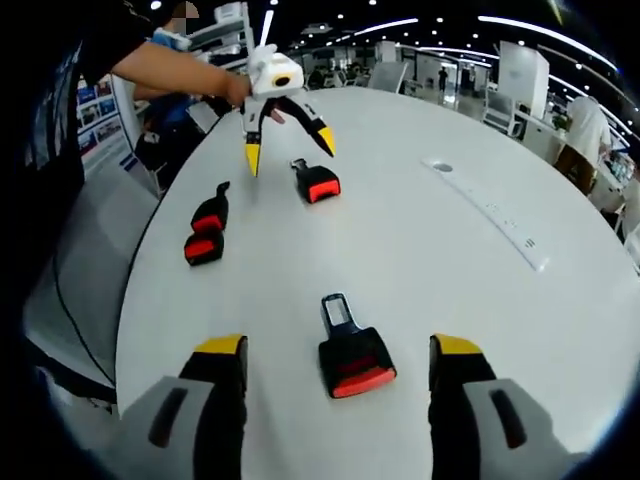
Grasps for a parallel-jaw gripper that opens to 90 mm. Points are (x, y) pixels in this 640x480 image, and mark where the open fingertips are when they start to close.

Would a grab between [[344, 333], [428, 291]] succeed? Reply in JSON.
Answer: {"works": false, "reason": "finger_hits_object"}

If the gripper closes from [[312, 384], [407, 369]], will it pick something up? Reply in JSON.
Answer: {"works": true}

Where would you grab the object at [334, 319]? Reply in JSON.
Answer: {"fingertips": [[308, 364], [387, 334]]}

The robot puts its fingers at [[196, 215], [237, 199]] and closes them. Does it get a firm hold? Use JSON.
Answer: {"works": false, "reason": "off_balance"}

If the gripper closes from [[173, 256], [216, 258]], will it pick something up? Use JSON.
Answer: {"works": false, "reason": "off_balance"}

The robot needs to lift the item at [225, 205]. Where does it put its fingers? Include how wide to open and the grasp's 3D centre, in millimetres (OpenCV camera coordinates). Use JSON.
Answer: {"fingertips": [[192, 232], [234, 218]], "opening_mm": 75, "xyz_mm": [-170, -29, 275]}

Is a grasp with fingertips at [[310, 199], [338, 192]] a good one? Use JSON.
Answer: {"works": false, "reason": "too_narrow"}

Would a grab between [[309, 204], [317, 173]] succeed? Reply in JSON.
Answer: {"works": false, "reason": "blocked"}

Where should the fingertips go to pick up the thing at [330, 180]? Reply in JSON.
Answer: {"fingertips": [[293, 188], [341, 185]]}

